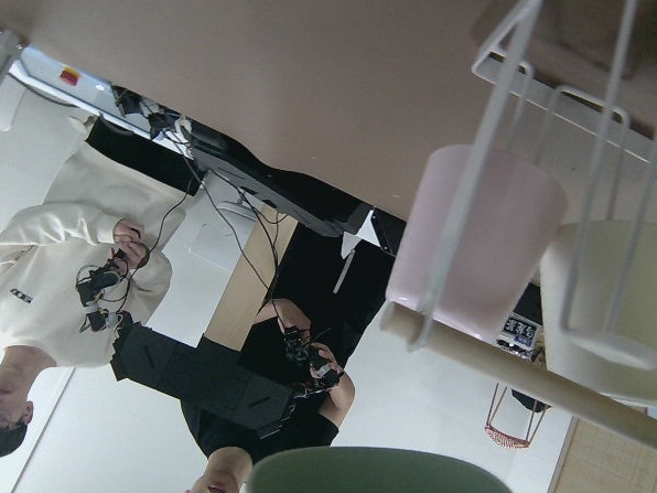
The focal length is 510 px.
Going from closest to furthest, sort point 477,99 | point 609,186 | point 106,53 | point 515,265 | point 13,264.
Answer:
point 515,265 → point 477,99 → point 609,186 → point 106,53 → point 13,264

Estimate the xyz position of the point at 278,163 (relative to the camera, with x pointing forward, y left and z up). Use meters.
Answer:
(0.647, 0.063, 0.104)

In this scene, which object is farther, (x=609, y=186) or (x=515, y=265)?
(x=609, y=186)

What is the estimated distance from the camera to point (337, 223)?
2.356 feet

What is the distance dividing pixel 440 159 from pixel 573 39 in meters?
0.091

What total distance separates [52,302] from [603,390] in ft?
4.950

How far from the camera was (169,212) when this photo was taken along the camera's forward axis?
1.559m

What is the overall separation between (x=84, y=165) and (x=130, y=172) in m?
0.128

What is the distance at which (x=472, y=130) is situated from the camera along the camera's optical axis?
0.389 m

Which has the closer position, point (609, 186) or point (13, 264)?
point (609, 186)

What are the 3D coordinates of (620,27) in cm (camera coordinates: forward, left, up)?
(24.1, -13.8, 10.4)

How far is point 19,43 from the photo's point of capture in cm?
59.7

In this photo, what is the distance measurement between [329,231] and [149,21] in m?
0.394

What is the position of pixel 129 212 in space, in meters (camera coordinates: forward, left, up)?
(1.479, 0.571, 0.098)

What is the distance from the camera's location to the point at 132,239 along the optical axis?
1404mm

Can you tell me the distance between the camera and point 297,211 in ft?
2.448

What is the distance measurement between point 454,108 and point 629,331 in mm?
202

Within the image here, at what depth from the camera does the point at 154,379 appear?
1.163 meters

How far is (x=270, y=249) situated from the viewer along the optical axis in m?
1.239

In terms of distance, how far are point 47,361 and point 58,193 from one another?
0.487 meters

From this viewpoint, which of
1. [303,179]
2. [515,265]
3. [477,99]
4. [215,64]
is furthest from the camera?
[303,179]

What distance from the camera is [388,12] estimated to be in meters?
0.301

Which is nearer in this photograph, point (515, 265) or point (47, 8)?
point (515, 265)
